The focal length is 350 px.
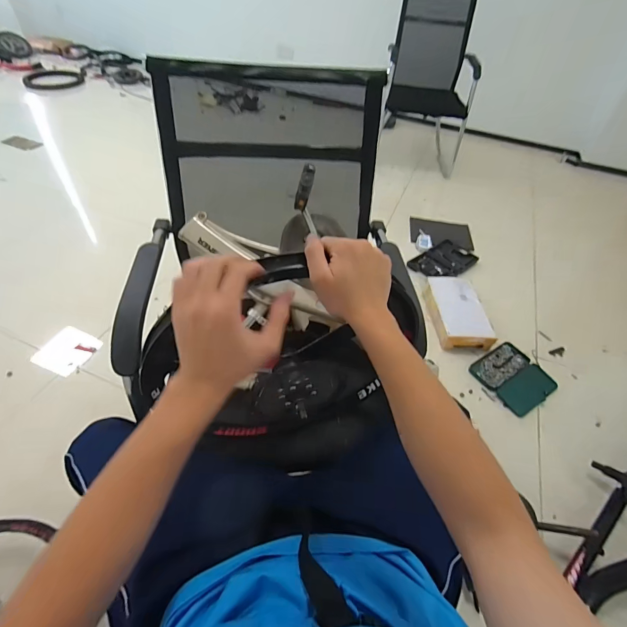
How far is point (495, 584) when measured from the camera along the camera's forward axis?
0.265 metres

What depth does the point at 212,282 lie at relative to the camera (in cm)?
32.5

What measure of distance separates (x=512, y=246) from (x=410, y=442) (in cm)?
199.5

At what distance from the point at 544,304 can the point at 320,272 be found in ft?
5.427

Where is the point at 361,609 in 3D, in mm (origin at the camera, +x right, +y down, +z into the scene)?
(53, 322, 384)

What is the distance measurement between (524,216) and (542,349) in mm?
1019

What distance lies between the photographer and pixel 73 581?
10.42 inches

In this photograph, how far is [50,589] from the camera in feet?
0.832

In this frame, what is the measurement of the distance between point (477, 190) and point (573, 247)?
33.12 inches

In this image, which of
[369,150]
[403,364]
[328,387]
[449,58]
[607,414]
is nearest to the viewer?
[403,364]

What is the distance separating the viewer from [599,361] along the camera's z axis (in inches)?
56.68

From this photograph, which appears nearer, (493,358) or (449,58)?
(493,358)

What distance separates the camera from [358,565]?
44.2 centimetres

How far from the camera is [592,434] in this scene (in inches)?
49.42

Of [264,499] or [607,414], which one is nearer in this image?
[264,499]

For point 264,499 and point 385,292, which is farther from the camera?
point 264,499

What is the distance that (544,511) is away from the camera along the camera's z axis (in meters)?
1.039

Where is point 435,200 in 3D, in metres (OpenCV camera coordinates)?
(0.850, -0.787, 2.459)

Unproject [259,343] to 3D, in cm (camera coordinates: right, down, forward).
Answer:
(-5.0, 2.8, 33.1)

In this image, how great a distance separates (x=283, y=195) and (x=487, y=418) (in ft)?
3.416

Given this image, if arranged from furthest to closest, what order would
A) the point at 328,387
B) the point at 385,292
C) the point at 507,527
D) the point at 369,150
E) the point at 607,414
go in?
the point at 607,414, the point at 369,150, the point at 328,387, the point at 385,292, the point at 507,527

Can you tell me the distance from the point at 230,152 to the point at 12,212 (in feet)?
6.300

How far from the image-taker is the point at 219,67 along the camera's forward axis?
0.686 meters
